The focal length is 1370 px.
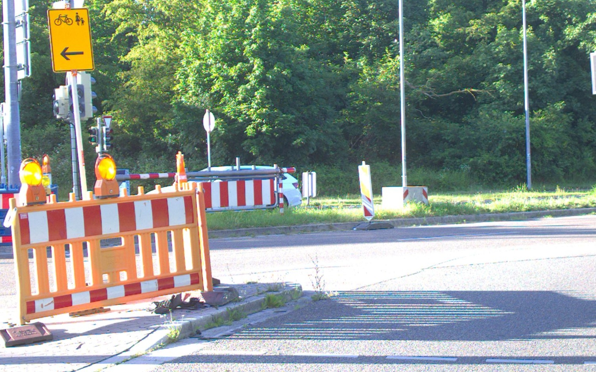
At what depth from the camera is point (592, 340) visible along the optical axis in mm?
10930

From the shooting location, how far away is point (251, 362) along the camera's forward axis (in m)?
9.87

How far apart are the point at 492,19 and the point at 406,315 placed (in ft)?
177

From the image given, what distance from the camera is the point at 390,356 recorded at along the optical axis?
402 inches

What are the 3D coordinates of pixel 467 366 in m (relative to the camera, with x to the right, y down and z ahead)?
(1.20, 1.27, 9.73)

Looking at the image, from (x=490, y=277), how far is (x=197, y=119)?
1633 inches

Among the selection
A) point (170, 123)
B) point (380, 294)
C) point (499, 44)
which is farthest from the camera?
point (170, 123)

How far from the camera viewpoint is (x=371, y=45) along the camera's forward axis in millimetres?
67823

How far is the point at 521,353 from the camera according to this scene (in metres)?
10.3

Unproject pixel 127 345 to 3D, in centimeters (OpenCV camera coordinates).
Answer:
(-131, 122, 1061)

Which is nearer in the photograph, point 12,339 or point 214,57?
point 12,339

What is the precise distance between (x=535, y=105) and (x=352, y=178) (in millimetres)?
10877

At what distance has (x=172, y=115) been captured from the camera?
60078 mm

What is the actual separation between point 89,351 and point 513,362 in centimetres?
317

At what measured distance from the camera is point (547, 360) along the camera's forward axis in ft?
32.7

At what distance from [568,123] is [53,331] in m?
52.0

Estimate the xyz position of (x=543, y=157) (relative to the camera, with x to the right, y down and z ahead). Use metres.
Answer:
(10.74, -1.27, 59.83)

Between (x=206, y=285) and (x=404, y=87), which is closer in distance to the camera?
(x=206, y=285)

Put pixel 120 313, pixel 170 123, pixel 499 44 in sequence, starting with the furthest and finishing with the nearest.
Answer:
pixel 170 123, pixel 499 44, pixel 120 313

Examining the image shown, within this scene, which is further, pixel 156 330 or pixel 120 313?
pixel 120 313

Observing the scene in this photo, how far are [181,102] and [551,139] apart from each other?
643 inches

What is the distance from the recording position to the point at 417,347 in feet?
34.6

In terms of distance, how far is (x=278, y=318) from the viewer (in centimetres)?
1254
